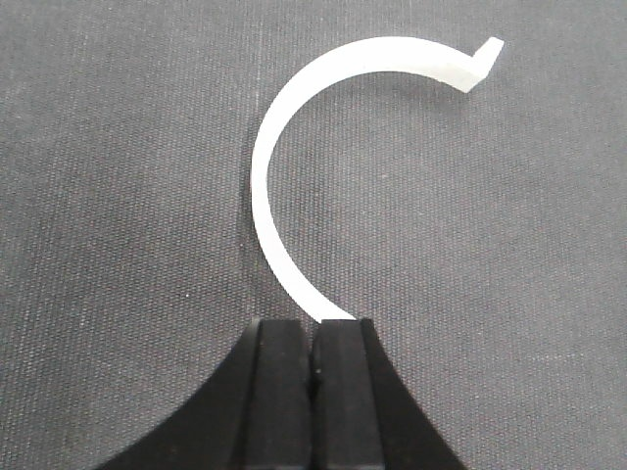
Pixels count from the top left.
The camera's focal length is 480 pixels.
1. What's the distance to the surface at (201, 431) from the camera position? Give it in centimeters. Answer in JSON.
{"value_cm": 7.1}
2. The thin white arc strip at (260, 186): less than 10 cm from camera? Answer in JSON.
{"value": false}
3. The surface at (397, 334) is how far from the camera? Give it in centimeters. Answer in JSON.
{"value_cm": 24.3}
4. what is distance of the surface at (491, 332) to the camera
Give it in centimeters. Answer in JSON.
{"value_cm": 24.9}
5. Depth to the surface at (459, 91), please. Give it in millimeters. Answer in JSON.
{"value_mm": 279}
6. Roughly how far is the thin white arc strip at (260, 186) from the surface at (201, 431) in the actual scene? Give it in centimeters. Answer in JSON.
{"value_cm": 16.9}
